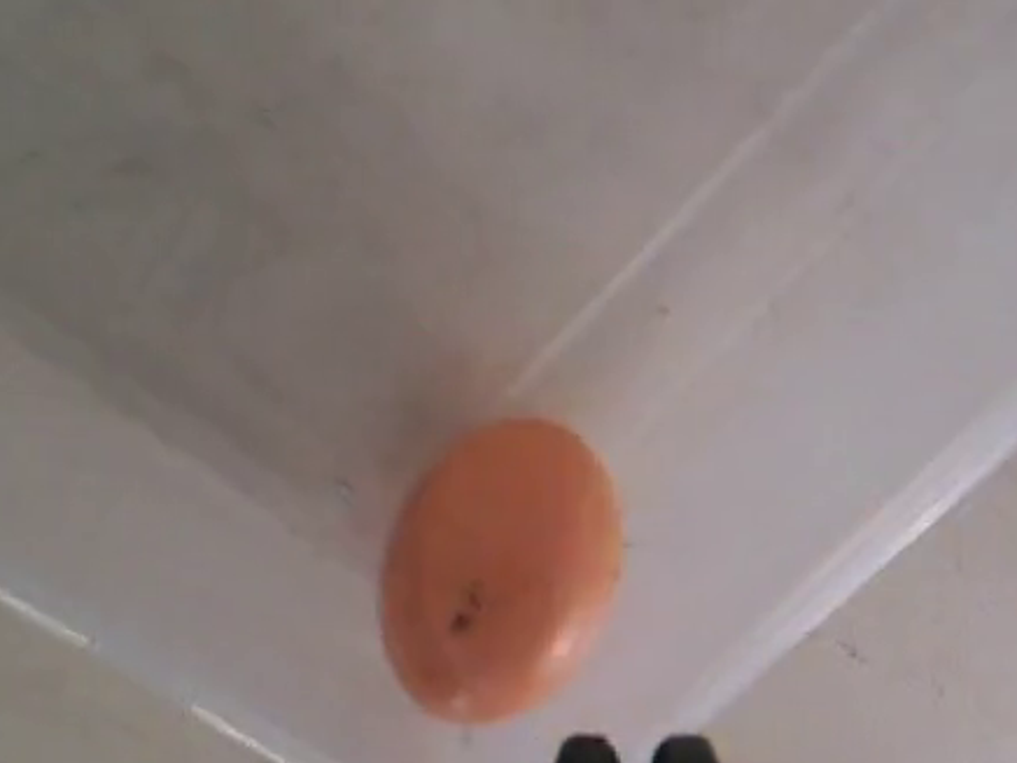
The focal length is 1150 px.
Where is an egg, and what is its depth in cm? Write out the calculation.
Position in the image: (500, 570)
Opposite edges: (450, 720), (550, 421)
Apparent size = √((550 - 450)² + (720 - 421)²) = 315 px
Real size ≈ 5.6 cm
Depth = focal length × real size / apparent size = 1150 × 5.6 / 315 = 20.4 cm
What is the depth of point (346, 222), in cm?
20.6
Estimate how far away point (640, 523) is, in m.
0.247
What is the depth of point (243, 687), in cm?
23.9
